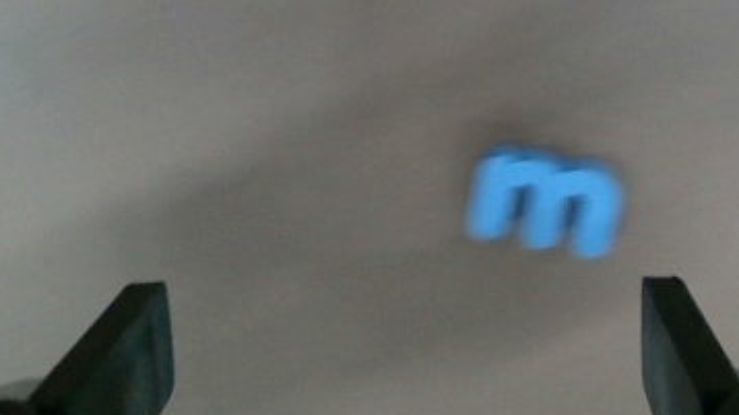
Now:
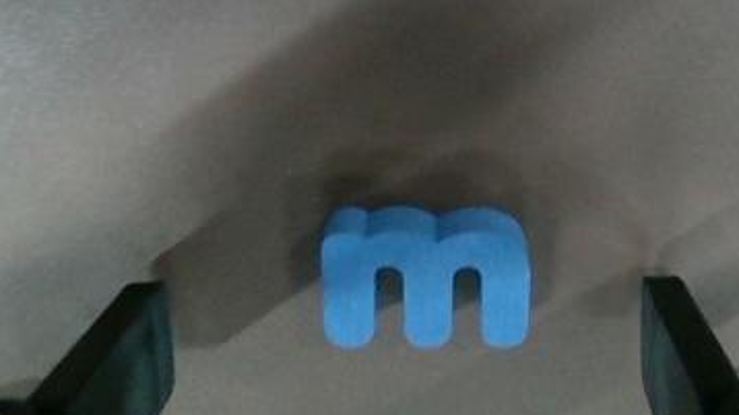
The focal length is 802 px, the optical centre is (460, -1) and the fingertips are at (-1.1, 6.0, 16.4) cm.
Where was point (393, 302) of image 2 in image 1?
[517, 214]
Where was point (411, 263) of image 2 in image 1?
[540, 186]
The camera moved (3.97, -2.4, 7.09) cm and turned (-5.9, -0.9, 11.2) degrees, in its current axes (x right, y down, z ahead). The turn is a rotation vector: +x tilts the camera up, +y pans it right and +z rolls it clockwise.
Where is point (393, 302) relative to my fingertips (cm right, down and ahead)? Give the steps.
Same point in image 1: (517, 214)
Lens distortion: small
Without the rotation = (517, 214) rotated by (5.9, 0.9, -11.2) degrees = (560, 112)
Disparity in y = 112 - 302 = -190 px
Pixels from centre = 112 - (-1) = 113 px
Depth = (focal length × move down - pixels from centre × move ahead) / disparity = (802 × (-2.4) - 113 × 7.09) / (-190) = (-1924.8 - 801.17) / (-190) = -2725.97 / (-190) = 14.3 cm
Right of the camera = (x - centre x) × depth / focal length = (393 - 460) × 14.3 / 802 = -1.2 cm
Down from the camera = (y - centre y) × depth / focal length = (302 - (-1)) × 14.3 / 802 = 5.4 cm
From the fingertips = (right, down, depth) - fingertips = (-1.2, 5.4, 14.3) - (-1.1, 6.0, 16.4) = (-0.1, -0.6, -2.1) cm
If I closed now, would that point be between the fingertips? yes
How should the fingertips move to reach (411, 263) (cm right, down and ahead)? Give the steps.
Same point in image 1: (540, 186)
Lens distortion: small
Without the rotation = (540, 186) rotated by (5.9, 0.9, -11.2) degrees = (578, 82)
Disparity in y = 82 - 263 = -181 px
Pixels from centre = 82 - (-1) = 83 px
Depth = (focal length × move down - pixels from centre × move ahead) / disparity = (802 × (-2.4) - 83 × 7.09) / (-181) = (-1924.8 - 588.47) / (-181) = -2513.27 / (-181) = 13.9 cm
Right of the camera = (x - centre x) × depth / focal length = (411 - 460) × 13.9 / 802 = -0.8 cm
Down from the camera = (y - centre y) × depth / focal length = (263 - (-1)) × 13.9 / 802 = 4.6 cm
From the fingertips = (right, down, depth) - fingertips = (-0.8, 4.6, 13.9) - (-1.1, 6.0, 16.4) = (0.3, -1.4, -2.5) cm
If I closed now, would that point be between the fingertips? maybe
